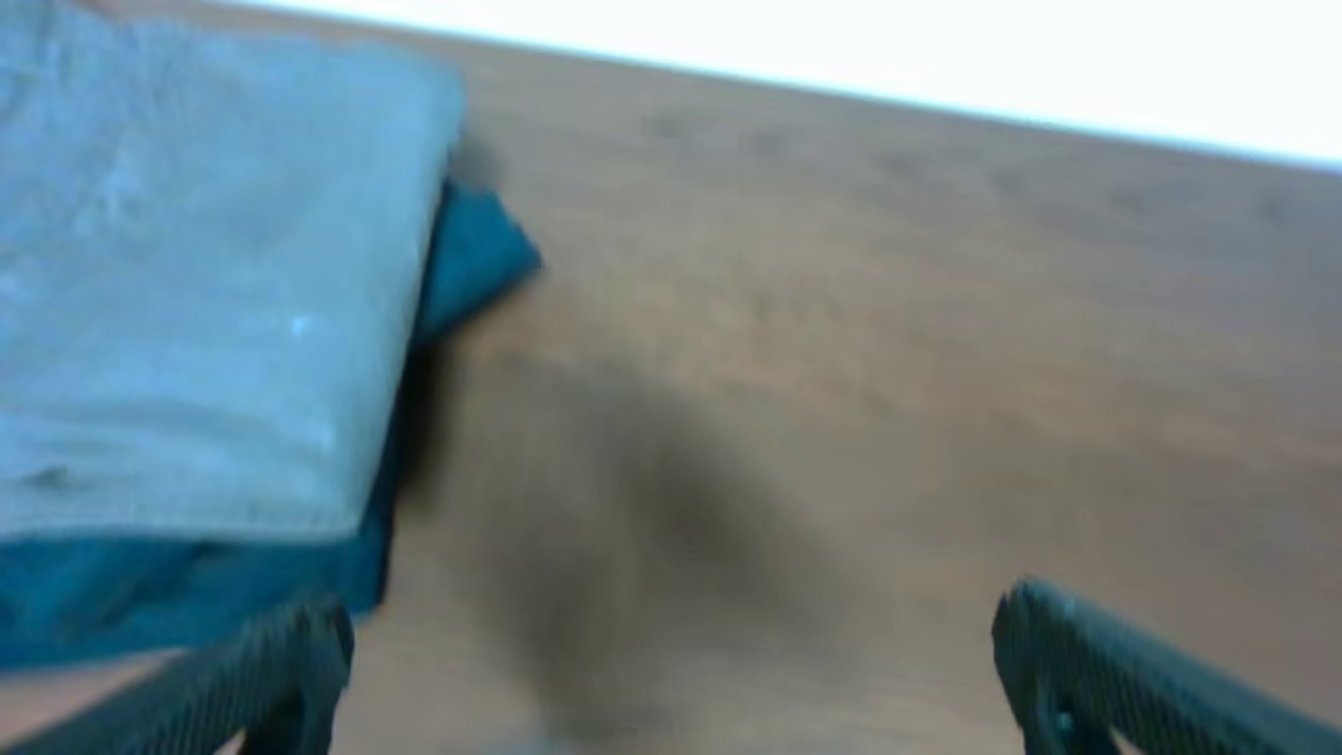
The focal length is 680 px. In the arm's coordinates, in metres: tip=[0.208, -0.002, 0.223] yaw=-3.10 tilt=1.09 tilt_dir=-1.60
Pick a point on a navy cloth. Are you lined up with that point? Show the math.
Navy cloth: at (105, 596)
Going straight down, the gripper lands: below the picture
Gap right in the picture ≈ -0.194 m
Gap up in the picture ≈ 0.055 m
Picture right, in the arm's axes = (cos(yaw), sin(yaw)) = (cos(-3.10), sin(-3.10)) = (-0.999, -0.042)
Picture up, in the arm's axes = (-sin(yaw), cos(yaw)) = (0.042, -0.999)
Move = gap right × picture right + gap up × picture up = -0.194 × (-0.999, -0.042) + 0.055 × (0.042, -0.999) = (0.196, -0.047) m
New position = tip + move = (0.208, -0.002) + (0.196, -0.047) = (0.404, -0.049) m
Distance to move = √(0.196² + (-0.047)²) = 0.202 m
Lined up (within 0.02 m)? 0.202 ≥ 0.02, so no
